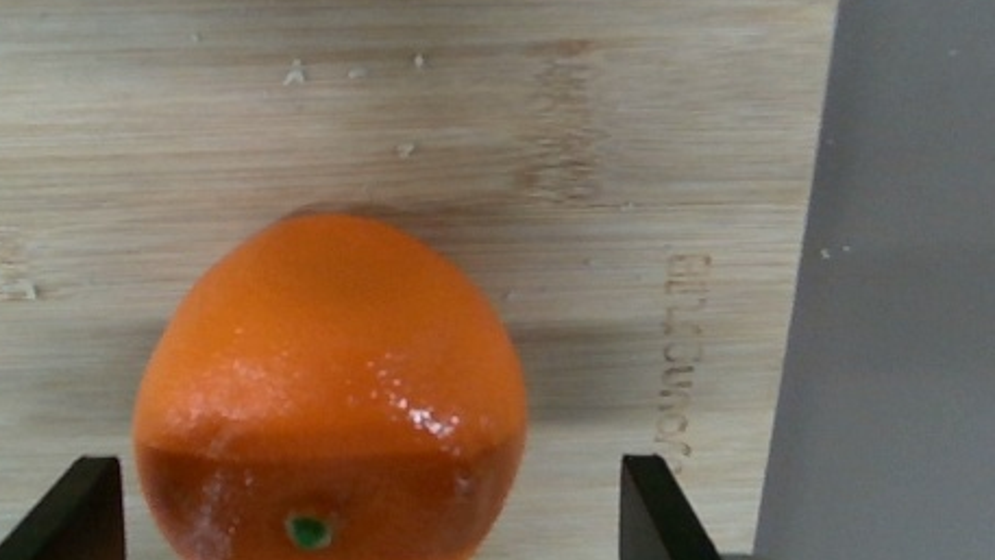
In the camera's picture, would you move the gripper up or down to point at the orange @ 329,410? Up.
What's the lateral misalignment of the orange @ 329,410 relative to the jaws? Left 0.5 cm.
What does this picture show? A shiny orange fruit, possibly artificial, sits on a light wooden board between the two dark fingers of a gripper.
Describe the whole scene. The camera looks down at a pale wooden board with a glossy orange fruit on it, which has a small green spot near the bottom of the view. Dark gripper fingertips show at the lower edge on either side of the fruit, and a few light crumbs are scattered about. A plain grey surface is visible along the right side, and the board has faint brown lettering near that edge.
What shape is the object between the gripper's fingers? It is roundish, like a slightly uneven ball.
